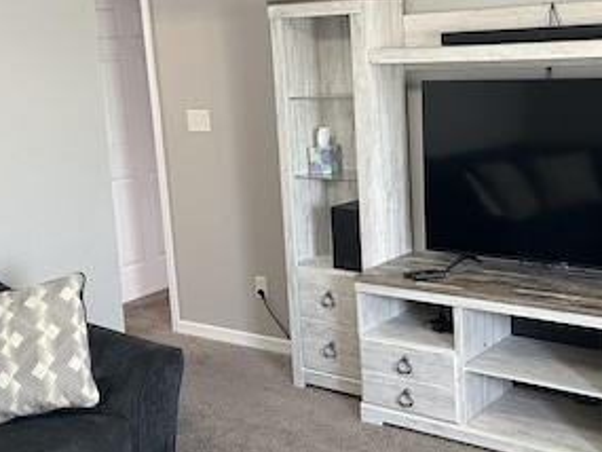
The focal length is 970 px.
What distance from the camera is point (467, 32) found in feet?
12.4

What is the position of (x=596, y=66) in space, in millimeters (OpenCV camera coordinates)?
(1092, -589, 3537)

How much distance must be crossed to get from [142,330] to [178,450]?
1.72 meters

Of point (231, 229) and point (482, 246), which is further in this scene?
point (231, 229)

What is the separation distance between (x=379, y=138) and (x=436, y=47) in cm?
47

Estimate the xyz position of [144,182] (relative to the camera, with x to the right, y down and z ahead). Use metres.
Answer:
(-0.98, -0.27, 6.18)

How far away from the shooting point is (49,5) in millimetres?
3907

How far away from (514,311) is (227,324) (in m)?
2.10

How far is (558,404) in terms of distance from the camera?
3.75 m

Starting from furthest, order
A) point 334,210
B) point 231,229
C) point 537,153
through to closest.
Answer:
1. point 231,229
2. point 334,210
3. point 537,153

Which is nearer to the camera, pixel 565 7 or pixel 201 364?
pixel 565 7

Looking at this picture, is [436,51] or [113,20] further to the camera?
[113,20]

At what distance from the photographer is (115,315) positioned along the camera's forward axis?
432cm

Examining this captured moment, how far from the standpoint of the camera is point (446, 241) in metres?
3.88

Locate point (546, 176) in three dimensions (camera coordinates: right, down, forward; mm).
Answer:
(894, -181, 3511)

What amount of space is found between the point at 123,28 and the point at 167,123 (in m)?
1.06

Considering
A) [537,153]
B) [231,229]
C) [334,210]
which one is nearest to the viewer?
[537,153]

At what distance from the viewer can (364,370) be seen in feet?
12.9

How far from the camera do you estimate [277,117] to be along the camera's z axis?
14.0 feet

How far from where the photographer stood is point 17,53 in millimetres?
3828

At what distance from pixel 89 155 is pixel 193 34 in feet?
3.51

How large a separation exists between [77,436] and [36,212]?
4.16ft

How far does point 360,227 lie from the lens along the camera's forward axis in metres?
4.08
